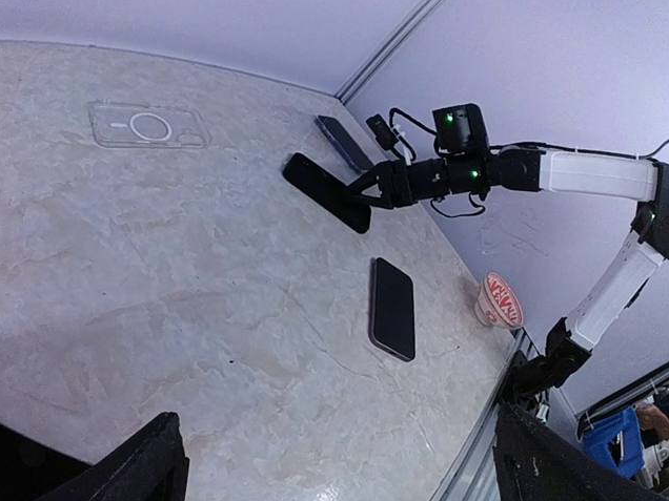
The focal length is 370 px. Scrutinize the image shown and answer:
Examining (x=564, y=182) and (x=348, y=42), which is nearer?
(x=564, y=182)

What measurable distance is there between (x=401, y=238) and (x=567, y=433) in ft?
1.839

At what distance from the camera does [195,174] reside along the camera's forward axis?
39.5 cm

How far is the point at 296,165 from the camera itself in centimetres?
53.3

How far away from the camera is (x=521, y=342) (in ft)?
2.345

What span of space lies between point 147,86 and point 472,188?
1.535ft

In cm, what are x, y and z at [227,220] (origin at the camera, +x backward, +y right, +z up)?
(-38.6, -11.4, 3.3)

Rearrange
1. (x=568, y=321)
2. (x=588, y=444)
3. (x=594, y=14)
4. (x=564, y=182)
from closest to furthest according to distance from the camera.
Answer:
1. (x=564, y=182)
2. (x=568, y=321)
3. (x=594, y=14)
4. (x=588, y=444)

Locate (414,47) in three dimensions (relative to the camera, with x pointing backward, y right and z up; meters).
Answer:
(-0.811, 0.199, 0.501)

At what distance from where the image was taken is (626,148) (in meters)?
0.575

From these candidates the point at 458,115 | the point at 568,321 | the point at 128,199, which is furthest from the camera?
the point at 568,321

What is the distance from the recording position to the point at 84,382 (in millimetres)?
201

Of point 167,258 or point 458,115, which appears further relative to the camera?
point 458,115

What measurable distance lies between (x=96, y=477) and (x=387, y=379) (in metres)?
0.371

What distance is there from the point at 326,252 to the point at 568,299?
584 mm

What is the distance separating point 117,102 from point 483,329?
26.56 inches

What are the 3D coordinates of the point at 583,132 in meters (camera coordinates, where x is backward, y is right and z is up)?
(-0.627, 0.517, 0.245)

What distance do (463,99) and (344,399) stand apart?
2.332 feet

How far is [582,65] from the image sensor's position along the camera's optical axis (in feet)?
1.946

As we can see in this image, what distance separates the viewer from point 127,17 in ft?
1.384

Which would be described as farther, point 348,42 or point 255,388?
point 348,42

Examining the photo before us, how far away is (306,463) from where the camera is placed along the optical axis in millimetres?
274

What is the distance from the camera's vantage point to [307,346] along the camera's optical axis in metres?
0.355
